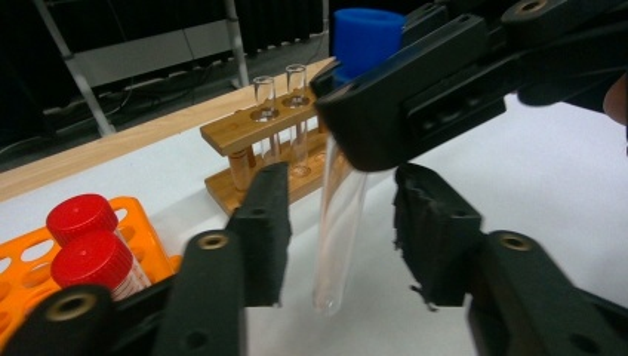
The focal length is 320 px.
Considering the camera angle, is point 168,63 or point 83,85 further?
point 168,63

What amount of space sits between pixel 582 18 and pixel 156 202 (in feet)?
1.03

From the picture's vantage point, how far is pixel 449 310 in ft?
0.69

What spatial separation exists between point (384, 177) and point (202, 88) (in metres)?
1.90

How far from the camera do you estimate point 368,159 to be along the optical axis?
0.08 m

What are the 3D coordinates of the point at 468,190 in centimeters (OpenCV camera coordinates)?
(14.3, 1.1, 29.6)

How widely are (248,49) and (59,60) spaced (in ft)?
3.62

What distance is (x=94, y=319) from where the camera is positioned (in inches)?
2.06

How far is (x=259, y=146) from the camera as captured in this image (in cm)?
35.7

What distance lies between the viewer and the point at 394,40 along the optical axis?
0.07 meters

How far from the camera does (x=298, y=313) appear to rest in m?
0.21

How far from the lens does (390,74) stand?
68mm

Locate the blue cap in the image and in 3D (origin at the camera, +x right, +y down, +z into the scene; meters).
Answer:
(368, 37), at (0.012, -0.031, 0.071)

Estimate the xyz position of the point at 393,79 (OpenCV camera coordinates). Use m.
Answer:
(0.017, -0.021, 0.069)

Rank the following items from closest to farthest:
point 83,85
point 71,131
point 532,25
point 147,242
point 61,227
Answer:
point 532,25, point 61,227, point 147,242, point 83,85, point 71,131

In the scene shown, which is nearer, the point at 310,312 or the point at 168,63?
the point at 310,312

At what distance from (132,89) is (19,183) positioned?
1.85 m

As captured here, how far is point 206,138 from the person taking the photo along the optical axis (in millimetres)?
231
